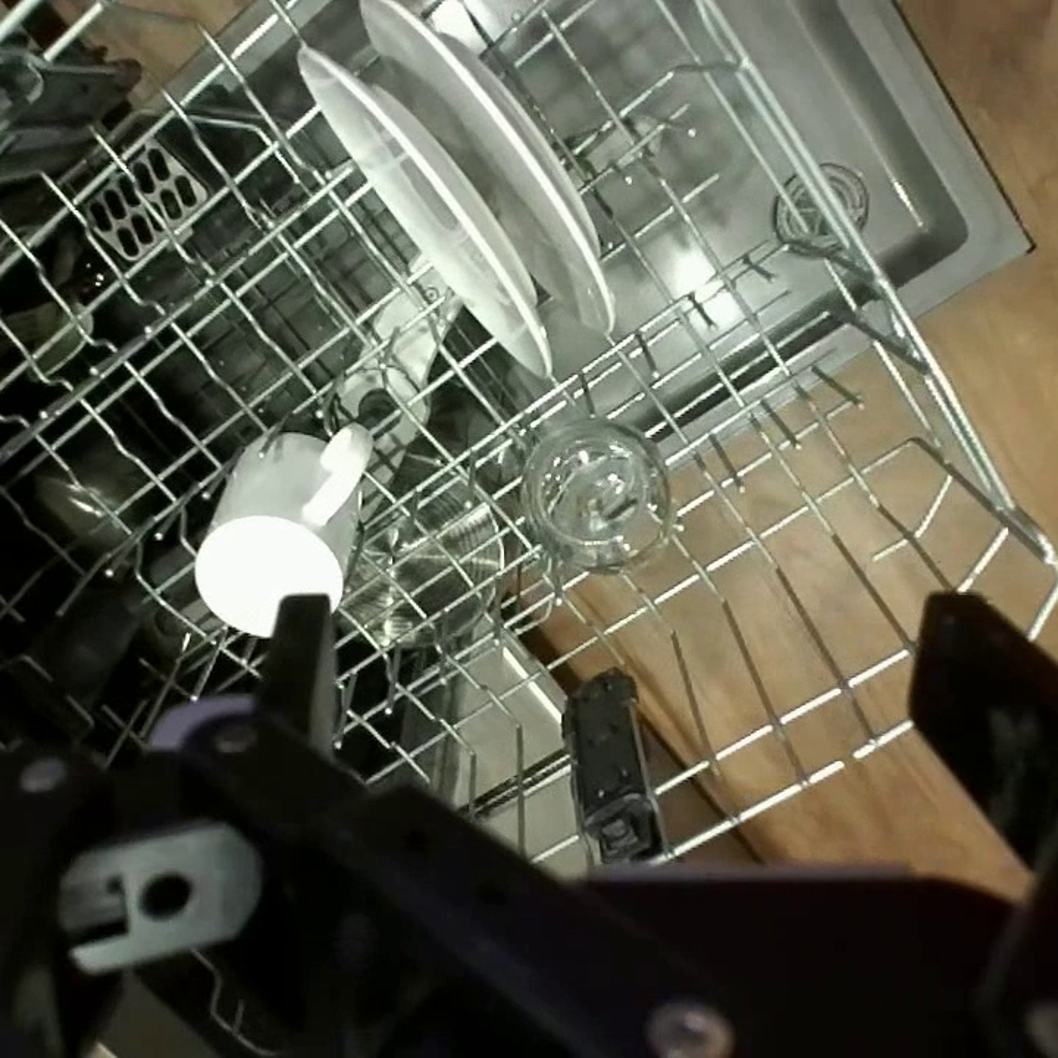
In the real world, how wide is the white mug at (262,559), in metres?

Maybe 0.077 metres.

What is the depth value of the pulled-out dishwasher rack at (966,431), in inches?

Approximately 20.0 inches.

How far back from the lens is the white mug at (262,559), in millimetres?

Close to 579 millimetres.

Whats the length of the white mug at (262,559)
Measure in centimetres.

I'd say 12.2 centimetres.

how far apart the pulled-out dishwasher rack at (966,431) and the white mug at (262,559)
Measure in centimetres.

The distance is about 35.6 centimetres.

